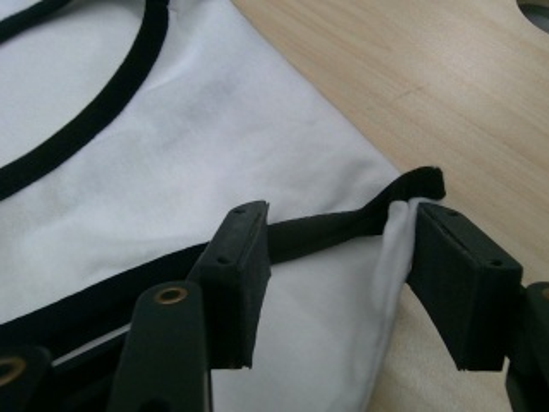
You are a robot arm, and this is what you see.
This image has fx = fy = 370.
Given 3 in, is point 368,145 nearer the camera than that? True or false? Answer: False.
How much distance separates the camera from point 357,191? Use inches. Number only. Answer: 5.4
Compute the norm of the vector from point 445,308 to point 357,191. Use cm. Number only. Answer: 6.6
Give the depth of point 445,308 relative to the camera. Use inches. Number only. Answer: 3.0
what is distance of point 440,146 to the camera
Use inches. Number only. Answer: 5.8
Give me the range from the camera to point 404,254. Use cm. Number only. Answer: 9.8
